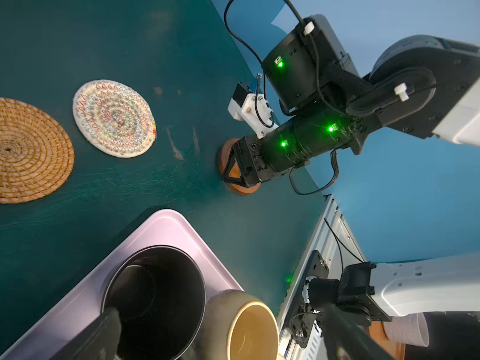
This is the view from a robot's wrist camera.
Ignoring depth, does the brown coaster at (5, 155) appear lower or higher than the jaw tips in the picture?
higher

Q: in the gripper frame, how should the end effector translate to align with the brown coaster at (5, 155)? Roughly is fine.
left: 21 cm / up: 3 cm

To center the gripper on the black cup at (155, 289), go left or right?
left

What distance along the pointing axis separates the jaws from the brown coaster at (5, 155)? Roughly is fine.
14 cm

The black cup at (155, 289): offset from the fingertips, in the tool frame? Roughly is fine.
left: 8 cm / down: 12 cm / forward: 12 cm

